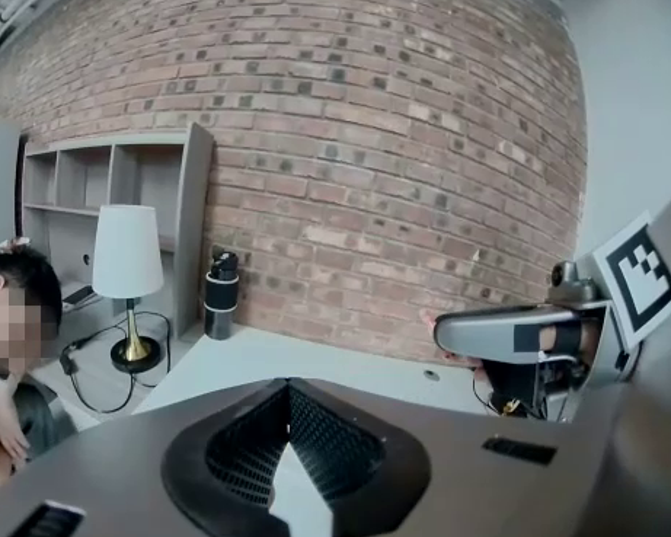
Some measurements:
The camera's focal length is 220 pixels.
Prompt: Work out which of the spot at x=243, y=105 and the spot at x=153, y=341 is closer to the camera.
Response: The spot at x=153, y=341

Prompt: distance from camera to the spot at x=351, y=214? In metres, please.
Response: 0.605m

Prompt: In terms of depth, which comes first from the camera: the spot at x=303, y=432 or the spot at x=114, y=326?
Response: The spot at x=303, y=432

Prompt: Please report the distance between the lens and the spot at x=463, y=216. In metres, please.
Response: 0.630m

